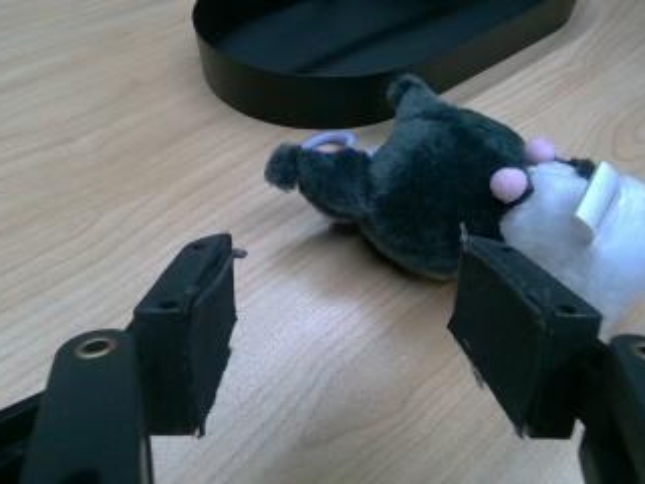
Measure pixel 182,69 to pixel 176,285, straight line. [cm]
23.2
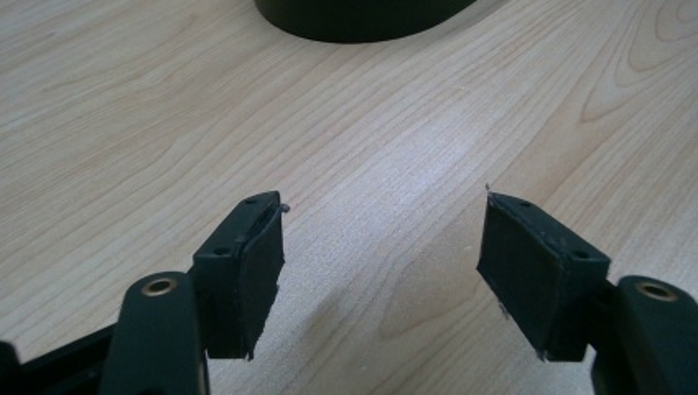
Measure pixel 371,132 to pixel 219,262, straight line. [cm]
11.0
